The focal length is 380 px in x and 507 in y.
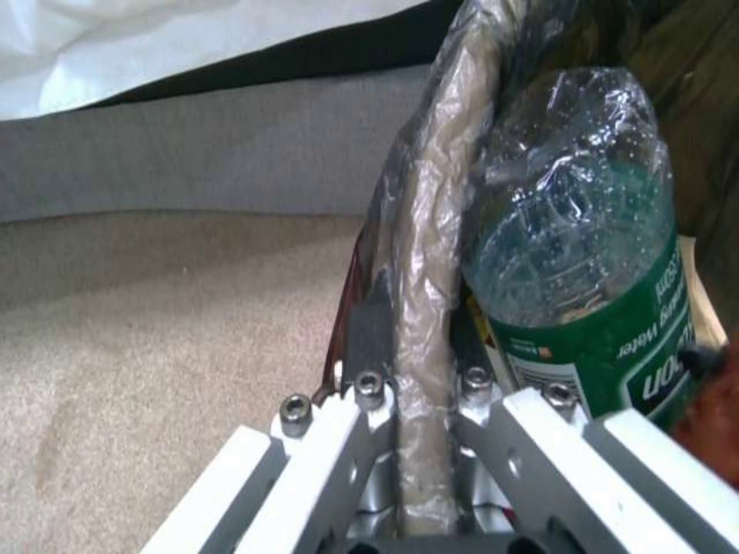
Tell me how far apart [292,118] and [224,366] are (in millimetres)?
238

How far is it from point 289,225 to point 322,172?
3.32 inches

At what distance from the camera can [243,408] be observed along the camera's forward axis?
1.419 ft

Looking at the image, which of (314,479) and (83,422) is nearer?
(314,479)

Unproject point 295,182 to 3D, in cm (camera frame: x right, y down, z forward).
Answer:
(-9.8, -10.0, 50.8)

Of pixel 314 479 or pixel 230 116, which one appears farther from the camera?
pixel 230 116

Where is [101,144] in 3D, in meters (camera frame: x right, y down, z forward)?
(-0.339, -0.131, 0.472)

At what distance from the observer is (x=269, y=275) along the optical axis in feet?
1.672

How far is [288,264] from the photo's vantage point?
51.8 cm

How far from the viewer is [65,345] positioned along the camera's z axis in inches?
17.79

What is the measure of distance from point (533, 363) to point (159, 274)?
1.619ft

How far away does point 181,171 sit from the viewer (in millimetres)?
500

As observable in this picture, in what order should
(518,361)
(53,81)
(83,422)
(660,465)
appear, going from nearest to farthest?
(660,465), (518,361), (53,81), (83,422)

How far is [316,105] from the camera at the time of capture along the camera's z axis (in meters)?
0.435

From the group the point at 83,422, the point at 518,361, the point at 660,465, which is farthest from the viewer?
the point at 83,422

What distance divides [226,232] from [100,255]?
16.9 centimetres

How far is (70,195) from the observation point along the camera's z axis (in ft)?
1.693

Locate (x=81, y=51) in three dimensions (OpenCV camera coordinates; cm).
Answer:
(-21.8, -13.1, 28.2)

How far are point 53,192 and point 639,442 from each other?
26.17 inches

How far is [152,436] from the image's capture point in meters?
0.416

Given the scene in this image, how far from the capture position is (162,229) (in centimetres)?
53.4

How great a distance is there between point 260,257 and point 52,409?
26.7cm
